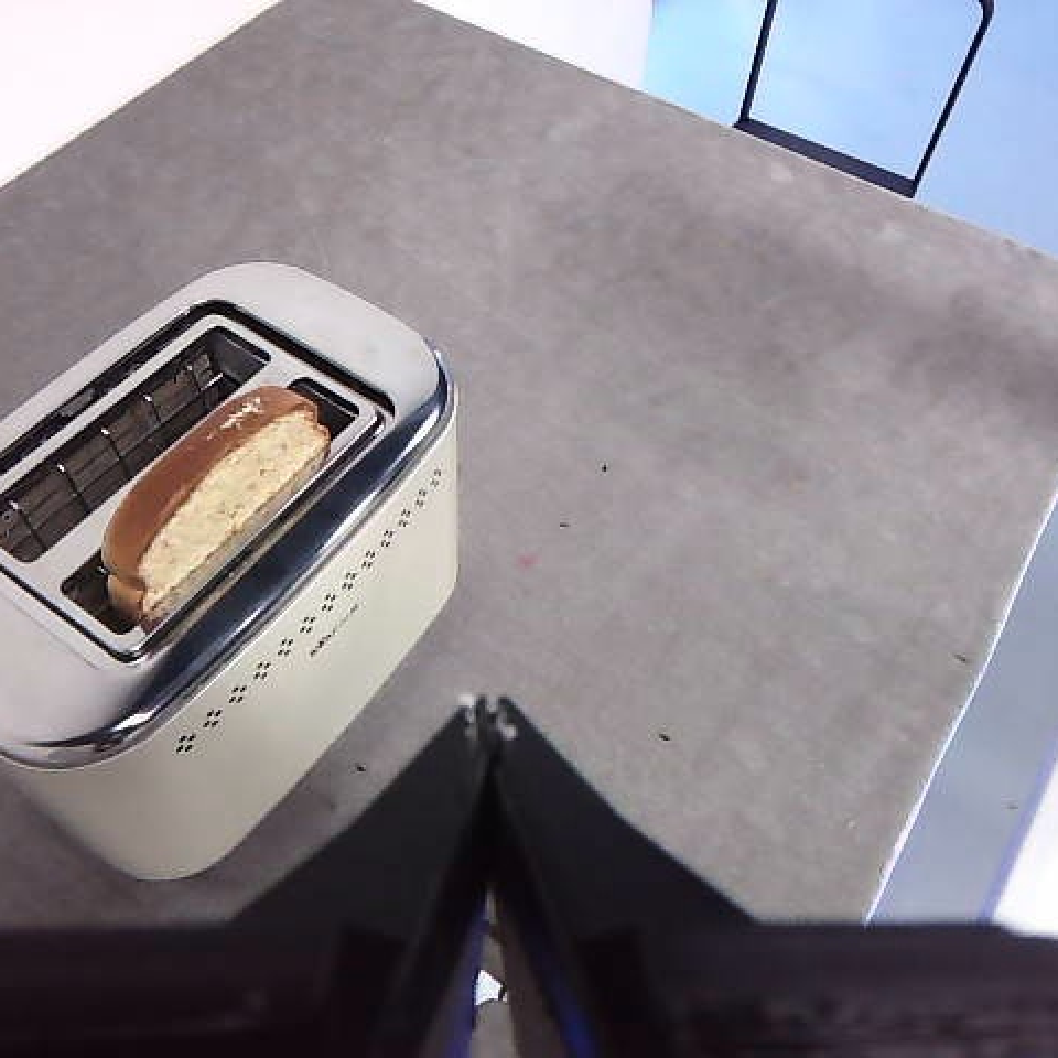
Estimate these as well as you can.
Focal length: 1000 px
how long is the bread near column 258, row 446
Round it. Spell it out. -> four inches
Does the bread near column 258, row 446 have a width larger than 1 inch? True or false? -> true
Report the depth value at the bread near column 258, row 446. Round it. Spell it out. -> fifteen inches
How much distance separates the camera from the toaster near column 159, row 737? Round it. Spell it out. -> fifteen inches
